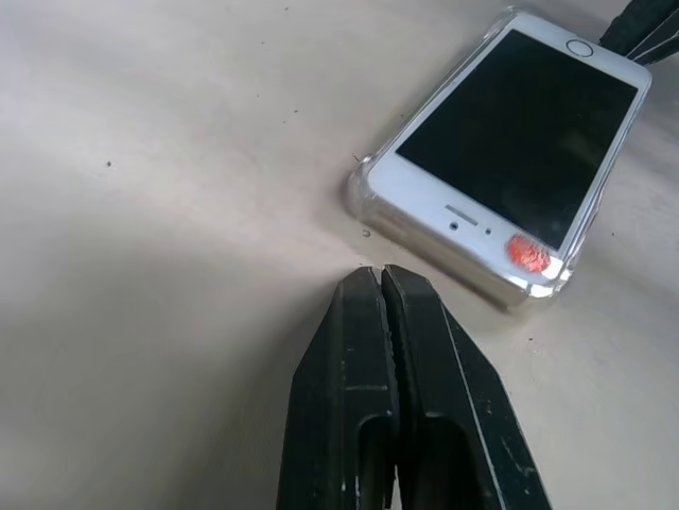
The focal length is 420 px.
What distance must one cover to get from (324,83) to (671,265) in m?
0.117

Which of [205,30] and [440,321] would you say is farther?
[205,30]

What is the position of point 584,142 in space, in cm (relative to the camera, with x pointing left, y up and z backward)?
(-7.4, 3.4, -12.5)

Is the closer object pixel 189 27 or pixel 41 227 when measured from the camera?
pixel 41 227

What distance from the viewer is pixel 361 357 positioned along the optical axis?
63 mm

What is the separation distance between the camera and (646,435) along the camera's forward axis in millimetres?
95

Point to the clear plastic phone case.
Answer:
(361,198)

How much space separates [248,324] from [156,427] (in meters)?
0.027

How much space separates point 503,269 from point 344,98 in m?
0.073

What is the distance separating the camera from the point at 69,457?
0.249ft

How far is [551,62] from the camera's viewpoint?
0.143m

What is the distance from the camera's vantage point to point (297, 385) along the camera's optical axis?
0.062 meters

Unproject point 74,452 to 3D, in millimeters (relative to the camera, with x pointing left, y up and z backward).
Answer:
(49, -36, -76)

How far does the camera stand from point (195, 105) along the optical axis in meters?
0.120

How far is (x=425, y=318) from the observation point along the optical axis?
71 millimetres

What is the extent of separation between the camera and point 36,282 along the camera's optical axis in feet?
0.297

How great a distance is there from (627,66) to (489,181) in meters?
0.088

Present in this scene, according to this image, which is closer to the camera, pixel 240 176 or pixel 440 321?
pixel 440 321
